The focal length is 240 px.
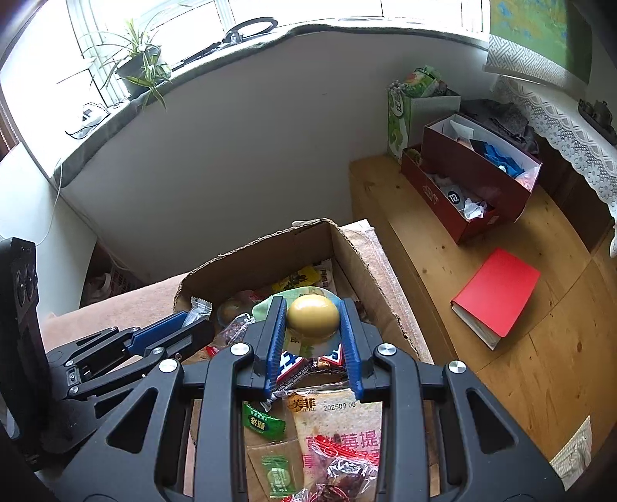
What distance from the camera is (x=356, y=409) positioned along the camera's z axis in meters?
0.132

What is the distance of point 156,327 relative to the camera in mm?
137

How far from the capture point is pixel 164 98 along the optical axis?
42.0 centimetres

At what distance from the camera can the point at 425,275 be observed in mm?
487

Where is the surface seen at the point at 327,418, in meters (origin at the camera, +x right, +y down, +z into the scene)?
(0.012, 0.122, 0.134)

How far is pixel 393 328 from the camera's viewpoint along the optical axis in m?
0.160

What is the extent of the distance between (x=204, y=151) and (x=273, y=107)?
0.733 ft

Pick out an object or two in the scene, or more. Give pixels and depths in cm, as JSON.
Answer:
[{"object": "yellow egg-shaped snack", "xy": [313, 316], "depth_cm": 10.9}, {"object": "wooden table", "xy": [444, 251], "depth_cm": 50.7}, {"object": "red book", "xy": [498, 290], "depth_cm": 38.3}]

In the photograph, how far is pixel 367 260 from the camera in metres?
0.253

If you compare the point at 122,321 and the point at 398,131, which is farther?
the point at 398,131

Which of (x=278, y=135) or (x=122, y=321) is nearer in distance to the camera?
(x=122, y=321)

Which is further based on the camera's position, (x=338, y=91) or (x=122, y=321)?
(x=338, y=91)

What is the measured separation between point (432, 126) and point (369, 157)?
0.277 m

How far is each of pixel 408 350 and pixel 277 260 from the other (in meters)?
0.149

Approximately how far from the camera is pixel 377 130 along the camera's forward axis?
67.4 cm

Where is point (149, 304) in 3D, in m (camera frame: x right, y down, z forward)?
(-0.227, 0.085, 0.273)

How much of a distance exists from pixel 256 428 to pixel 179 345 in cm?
11.7

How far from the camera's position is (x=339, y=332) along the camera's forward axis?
0.371 ft
